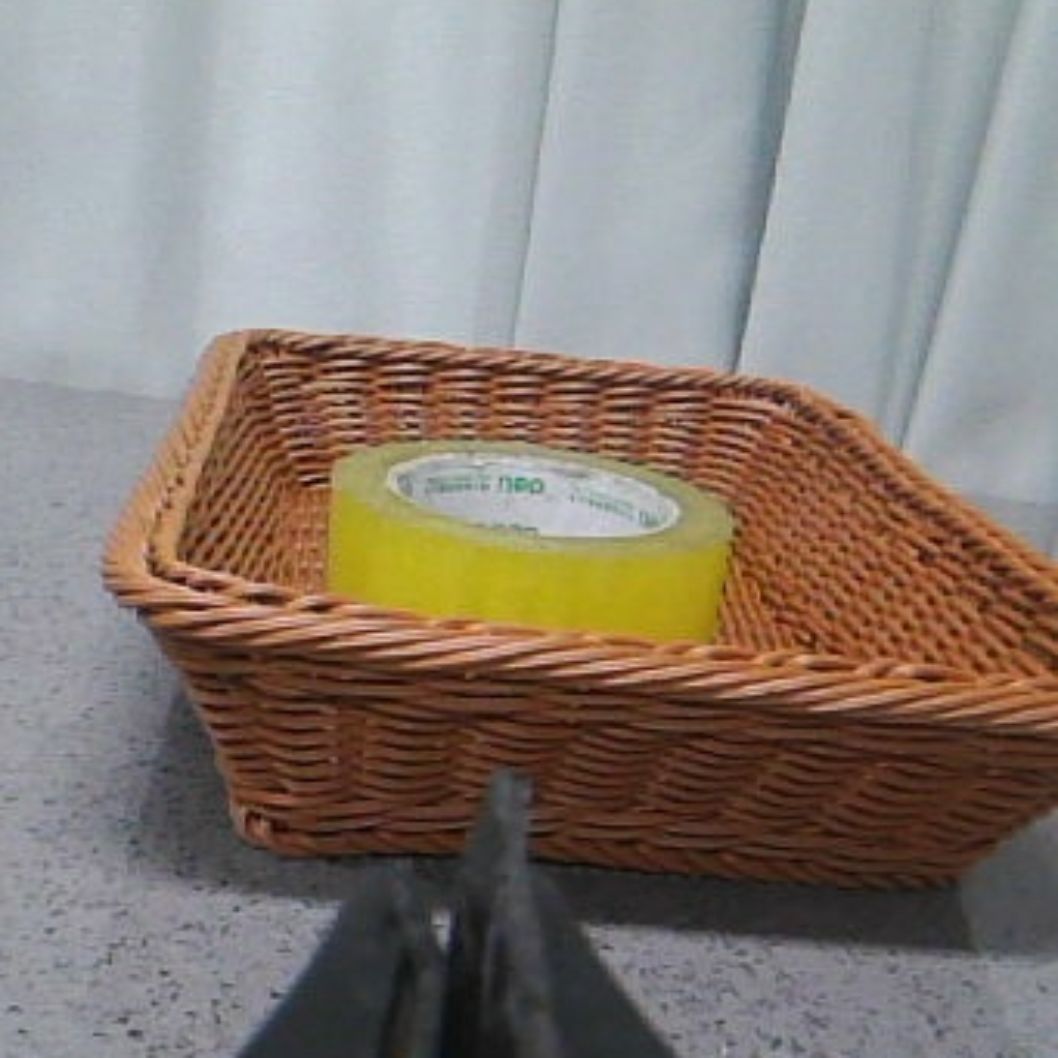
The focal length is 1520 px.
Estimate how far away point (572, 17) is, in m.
0.715
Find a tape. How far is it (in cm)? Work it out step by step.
Position in the image: (578, 569)
Endpoints: (331, 514), (726, 556)
Apparent size = √((726 − 331)² + (556 − 514)²) = 397 px
Physical size ≈ 10.4 cm
Depth = focal length × physical size / apparent size = 1520 × 10.4 / 397 = 39.8 cm
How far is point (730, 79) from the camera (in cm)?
73.3
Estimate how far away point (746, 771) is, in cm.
32.0
